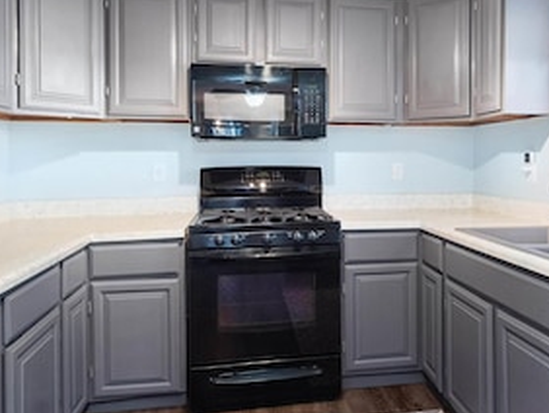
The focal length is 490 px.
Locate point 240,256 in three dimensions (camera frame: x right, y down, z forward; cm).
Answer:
(-14, 23, 247)

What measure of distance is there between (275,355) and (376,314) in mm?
569

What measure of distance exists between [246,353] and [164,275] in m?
0.56

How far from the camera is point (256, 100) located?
107 inches

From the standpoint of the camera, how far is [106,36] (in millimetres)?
2696

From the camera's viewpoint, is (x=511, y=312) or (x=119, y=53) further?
(x=119, y=53)

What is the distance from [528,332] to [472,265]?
44cm

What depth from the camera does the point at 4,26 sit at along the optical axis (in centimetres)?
228

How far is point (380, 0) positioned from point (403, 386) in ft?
7.28

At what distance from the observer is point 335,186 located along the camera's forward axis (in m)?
3.16

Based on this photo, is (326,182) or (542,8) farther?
(326,182)

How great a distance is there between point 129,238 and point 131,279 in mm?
202

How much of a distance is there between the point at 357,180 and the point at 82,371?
185 centimetres

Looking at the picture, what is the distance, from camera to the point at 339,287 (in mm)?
2554

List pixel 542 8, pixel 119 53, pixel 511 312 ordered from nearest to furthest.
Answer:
pixel 511 312 < pixel 542 8 < pixel 119 53

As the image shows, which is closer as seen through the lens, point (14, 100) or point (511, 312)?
point (511, 312)

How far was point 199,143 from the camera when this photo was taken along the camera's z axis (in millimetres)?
3086

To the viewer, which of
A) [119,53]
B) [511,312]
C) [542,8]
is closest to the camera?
[511,312]

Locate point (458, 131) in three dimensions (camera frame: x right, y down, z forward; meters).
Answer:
(1.28, -0.53, 3.16)

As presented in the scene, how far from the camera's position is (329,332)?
2.57 meters

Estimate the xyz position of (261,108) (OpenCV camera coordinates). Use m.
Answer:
(-0.05, -0.57, 2.72)

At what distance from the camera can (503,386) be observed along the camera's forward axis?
1802mm

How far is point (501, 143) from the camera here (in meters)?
2.82
